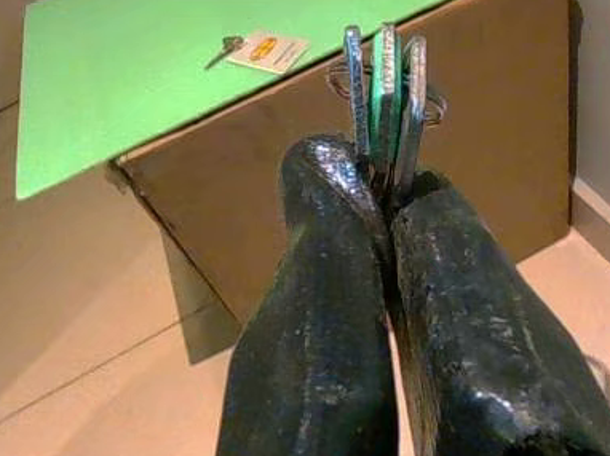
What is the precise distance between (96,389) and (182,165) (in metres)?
0.60

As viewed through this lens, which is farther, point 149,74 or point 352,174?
point 149,74

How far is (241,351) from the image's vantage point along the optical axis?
0.07 m

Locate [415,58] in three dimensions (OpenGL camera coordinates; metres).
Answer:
(0.017, 0.026, -0.094)

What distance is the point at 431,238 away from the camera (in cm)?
7.7

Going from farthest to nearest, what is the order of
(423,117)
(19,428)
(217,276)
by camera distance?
(19,428) > (217,276) > (423,117)

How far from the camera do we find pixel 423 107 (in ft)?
0.29

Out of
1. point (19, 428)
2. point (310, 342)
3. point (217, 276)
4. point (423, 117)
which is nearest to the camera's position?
point (310, 342)

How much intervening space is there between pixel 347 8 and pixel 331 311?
2.176 feet

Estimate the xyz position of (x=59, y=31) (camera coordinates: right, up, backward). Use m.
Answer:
(-0.347, 0.279, -0.880)

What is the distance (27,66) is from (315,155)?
865mm

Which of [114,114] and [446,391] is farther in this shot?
[114,114]

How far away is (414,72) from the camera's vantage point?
0.09 meters

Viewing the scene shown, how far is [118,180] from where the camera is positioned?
691 millimetres

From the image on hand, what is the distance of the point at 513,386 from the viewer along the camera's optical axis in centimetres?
6.0

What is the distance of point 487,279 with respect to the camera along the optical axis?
2.76 inches

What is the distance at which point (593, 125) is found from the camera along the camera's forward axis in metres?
0.84

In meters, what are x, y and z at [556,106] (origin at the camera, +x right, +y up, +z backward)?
(0.321, 0.156, -0.791)

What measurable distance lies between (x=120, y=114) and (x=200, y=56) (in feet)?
0.36

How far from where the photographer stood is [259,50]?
685 millimetres

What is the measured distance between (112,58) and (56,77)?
8.1 cm

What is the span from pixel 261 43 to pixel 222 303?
0.36 meters

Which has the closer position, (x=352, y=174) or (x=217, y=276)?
(x=352, y=174)
